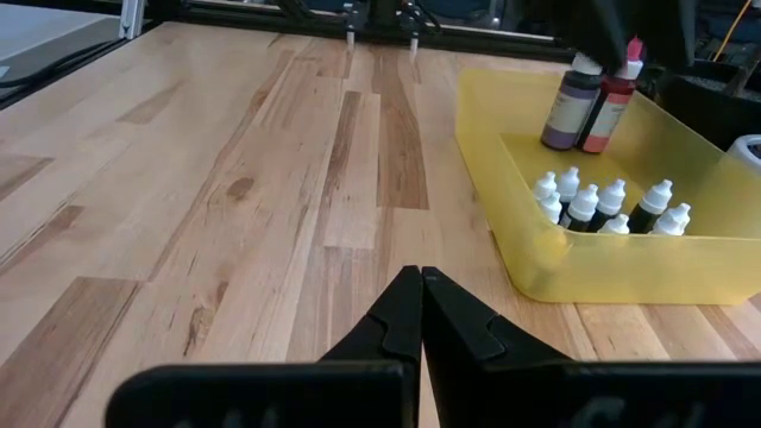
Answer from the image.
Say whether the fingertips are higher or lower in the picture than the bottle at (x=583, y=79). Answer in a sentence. The fingertips are lower in the picture.
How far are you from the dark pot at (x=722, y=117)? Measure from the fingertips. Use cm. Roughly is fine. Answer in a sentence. Right now, the dark pot at (x=722, y=117) is 35 cm from the gripper tips.
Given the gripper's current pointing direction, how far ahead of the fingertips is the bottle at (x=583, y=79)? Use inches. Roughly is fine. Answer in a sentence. Measured along the approach axis, the fingertips are short of the bottle at (x=583, y=79) by 12 in.
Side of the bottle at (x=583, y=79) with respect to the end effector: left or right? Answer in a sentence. Compared with the jaws, the bottle at (x=583, y=79) is off to the right.
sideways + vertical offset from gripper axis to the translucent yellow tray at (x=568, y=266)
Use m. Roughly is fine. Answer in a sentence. In the end effector's frame, pointing the fingers straight at the translucent yellow tray at (x=568, y=266) calls for a shift of 0.10 m right and 0.05 m down.
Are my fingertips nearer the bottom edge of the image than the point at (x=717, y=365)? No.
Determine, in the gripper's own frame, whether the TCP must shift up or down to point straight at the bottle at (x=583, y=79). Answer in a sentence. For pointing at the bottle at (x=583, y=79), the required vertical shift in the tool frame is up.
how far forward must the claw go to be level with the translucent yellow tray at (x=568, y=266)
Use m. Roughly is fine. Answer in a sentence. Moving straight along its axis, the tool tip reaches the level of the translucent yellow tray at (x=568, y=266) after 0.11 m.
